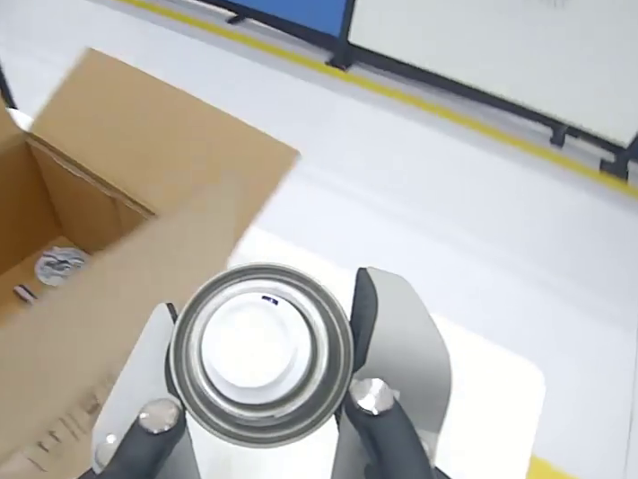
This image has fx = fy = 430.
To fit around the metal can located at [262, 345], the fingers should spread 4 cm.
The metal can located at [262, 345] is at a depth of 9 cm.
